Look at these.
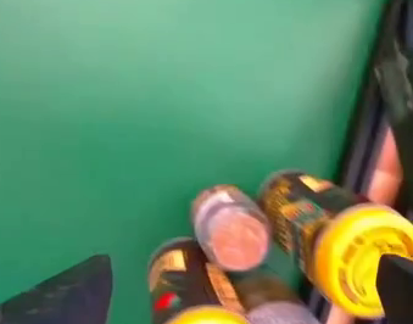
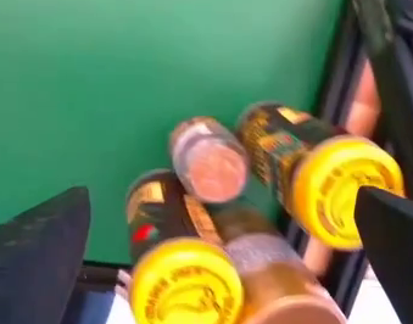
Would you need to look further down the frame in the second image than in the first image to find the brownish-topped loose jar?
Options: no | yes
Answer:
no
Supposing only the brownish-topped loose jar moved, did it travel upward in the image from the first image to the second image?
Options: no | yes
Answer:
yes
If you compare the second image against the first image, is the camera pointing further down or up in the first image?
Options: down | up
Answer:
up
